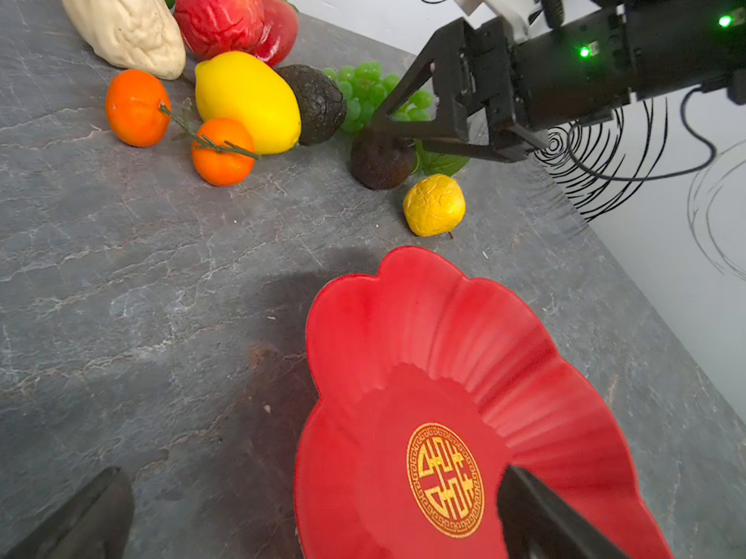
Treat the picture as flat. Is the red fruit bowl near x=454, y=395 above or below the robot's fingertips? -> above
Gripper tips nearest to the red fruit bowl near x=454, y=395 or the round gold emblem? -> round gold emblem
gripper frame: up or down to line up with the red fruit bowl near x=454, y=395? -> down
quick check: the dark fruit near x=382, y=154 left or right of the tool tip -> right
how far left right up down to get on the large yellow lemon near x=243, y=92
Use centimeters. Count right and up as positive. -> [-5, 6]
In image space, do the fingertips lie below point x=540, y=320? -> yes
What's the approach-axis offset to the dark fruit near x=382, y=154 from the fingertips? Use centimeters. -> 29
